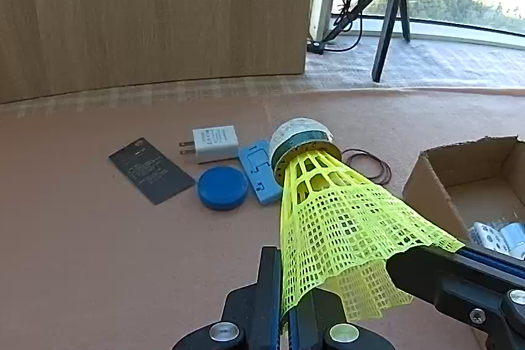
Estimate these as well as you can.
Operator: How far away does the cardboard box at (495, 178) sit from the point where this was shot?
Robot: About 41.6 centimetres.
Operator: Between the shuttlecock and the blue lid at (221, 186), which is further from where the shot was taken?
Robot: The blue lid.
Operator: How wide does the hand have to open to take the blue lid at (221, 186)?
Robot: About 4.9 centimetres.
